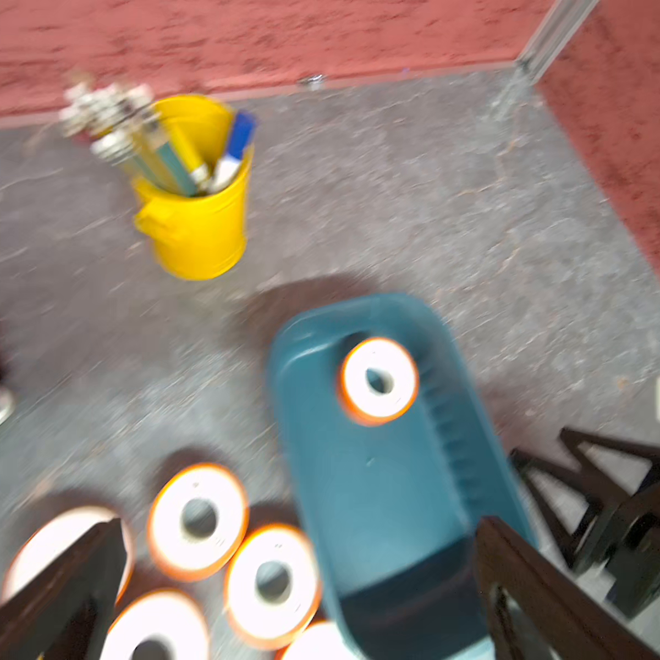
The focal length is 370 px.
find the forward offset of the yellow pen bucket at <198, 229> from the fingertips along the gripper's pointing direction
About 23.2 cm.
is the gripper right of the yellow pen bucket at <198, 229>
Yes.
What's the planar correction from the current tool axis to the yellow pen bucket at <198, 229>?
Left 7.7 cm, up 2.0 cm.
